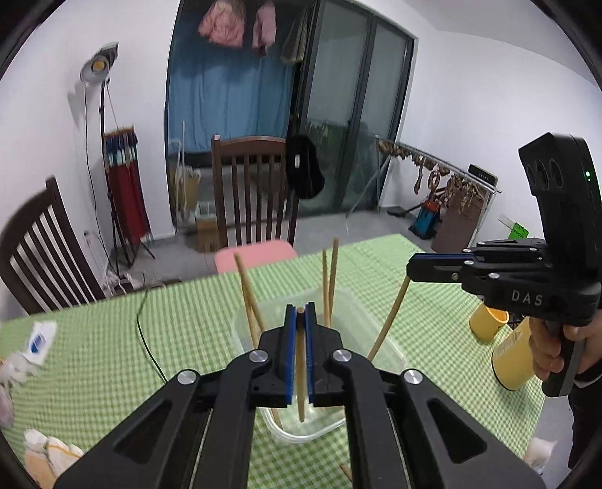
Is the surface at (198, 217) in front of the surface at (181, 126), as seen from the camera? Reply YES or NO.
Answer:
YES.
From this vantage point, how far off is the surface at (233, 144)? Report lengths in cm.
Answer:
Roughly 81 centimetres.
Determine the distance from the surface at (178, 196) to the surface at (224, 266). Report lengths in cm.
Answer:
Roughly 137 centimetres.
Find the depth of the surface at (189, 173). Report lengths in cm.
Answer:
Roughly 195 centimetres.
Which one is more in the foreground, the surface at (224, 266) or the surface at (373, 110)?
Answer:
The surface at (224, 266).
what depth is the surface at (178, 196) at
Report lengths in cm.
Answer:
Roughly 190 centimetres.
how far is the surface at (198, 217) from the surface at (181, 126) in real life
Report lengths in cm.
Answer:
Roughly 154 centimetres.
